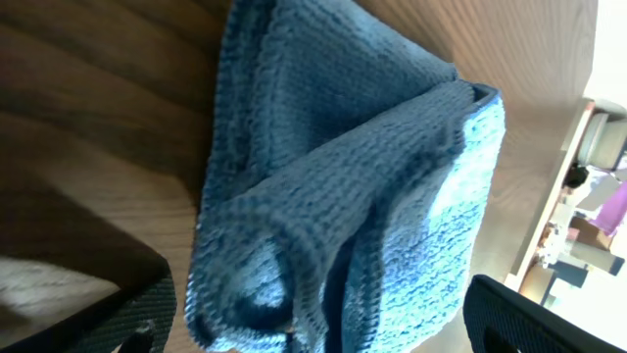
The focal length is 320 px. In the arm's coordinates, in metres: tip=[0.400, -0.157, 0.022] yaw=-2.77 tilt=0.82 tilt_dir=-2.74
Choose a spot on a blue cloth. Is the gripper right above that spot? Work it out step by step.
Blue cloth: at (358, 136)
Going straight down, the gripper lands at: (312, 289)
Offset right in the picture ≈ 0.010 m
Offset up in the picture ≈ 0.047 m
Picture right, in the arm's axes = (cos(yaw), sin(yaw)) = (cos(-2.77), sin(-2.77)) = (-0.932, -0.363)
Picture up, in the arm's axes = (-sin(yaw), cos(yaw)) = (0.363, -0.932)
Move = offset right · picture right + offset up · picture up = 0.010 · (-0.932, -0.363) + 0.047 · (0.363, -0.932) = (0.008, -0.047) m
Goal = tip + move = (0.400, -0.157) + (0.008, -0.047) = (0.408, -0.204) m
Length of the move = √(0.008² + (-0.047)²) = 0.048 m
Lined up (within 0.02 m)? 0.048 ≥ 0.02, so no
